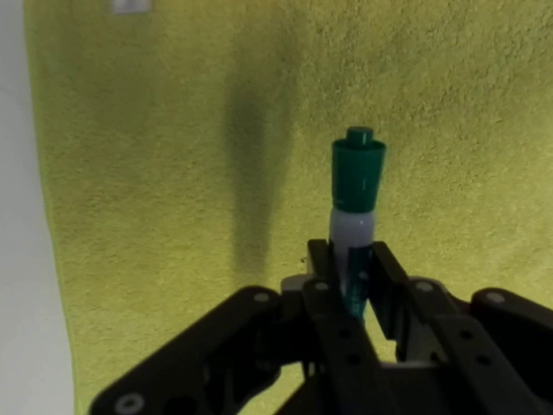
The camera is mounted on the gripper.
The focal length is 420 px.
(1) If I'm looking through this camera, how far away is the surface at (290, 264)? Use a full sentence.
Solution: The surface at (290, 264) lies at roughly 9.8 in from the camera.
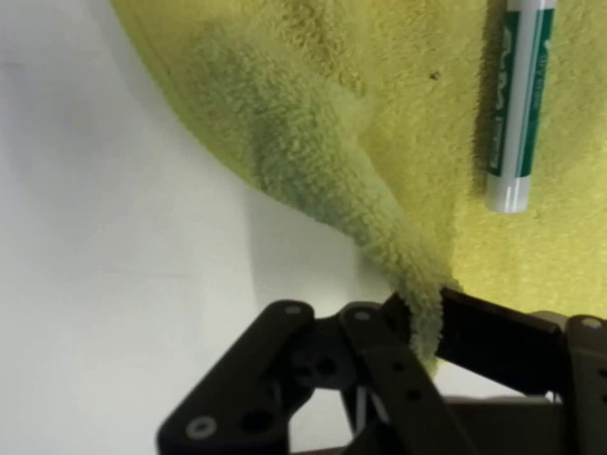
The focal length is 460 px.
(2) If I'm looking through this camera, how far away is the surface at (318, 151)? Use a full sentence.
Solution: The surface at (318, 151) lies at roughly 6.1 in from the camera.
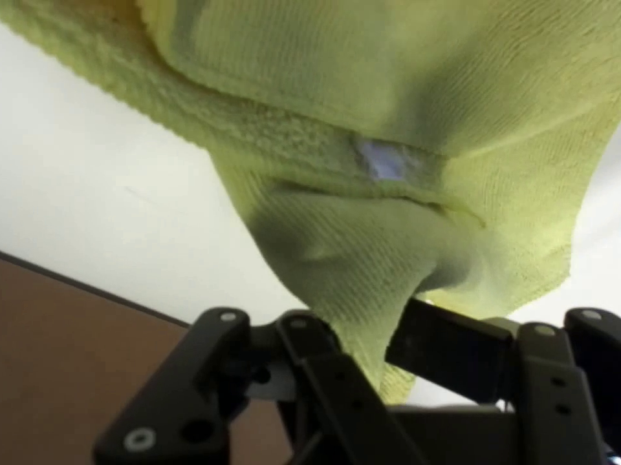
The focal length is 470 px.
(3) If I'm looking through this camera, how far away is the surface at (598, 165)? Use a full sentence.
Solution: The surface at (598, 165) lies at roughly 8.3 in from the camera.
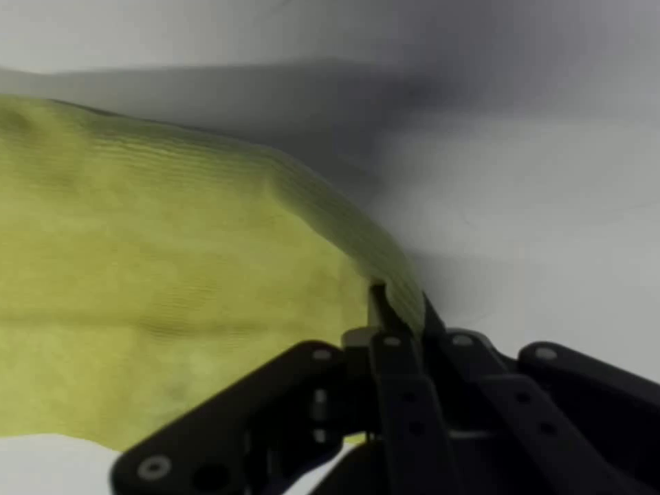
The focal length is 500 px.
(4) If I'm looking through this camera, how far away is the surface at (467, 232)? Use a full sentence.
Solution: The surface at (467, 232) lies at roughly 9.3 in from the camera.
